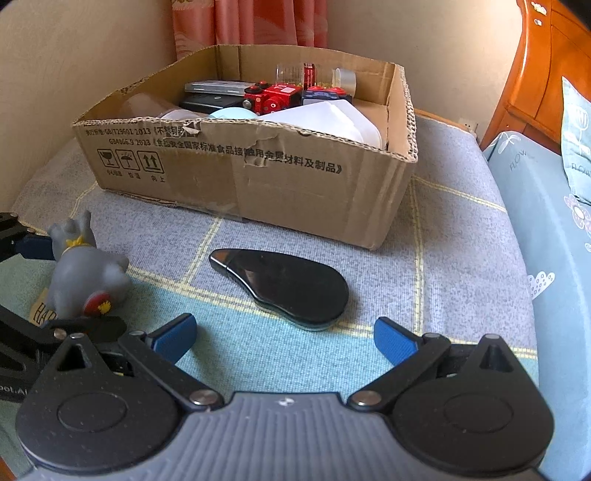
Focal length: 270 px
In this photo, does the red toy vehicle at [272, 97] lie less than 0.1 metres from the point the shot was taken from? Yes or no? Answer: no
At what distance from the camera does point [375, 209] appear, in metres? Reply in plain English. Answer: Estimated at 0.146 metres.
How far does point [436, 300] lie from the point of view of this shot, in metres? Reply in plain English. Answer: About 0.160 metres from the camera.
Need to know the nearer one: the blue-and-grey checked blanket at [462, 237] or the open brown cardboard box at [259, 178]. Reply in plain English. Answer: The nearer one is the open brown cardboard box.
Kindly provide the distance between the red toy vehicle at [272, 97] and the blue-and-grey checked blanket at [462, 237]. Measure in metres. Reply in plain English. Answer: approx 0.213 metres
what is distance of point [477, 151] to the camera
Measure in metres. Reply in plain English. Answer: The camera is 0.279 metres from point [477, 151].
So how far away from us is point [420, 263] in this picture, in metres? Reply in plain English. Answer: Roughly 0.177 metres.
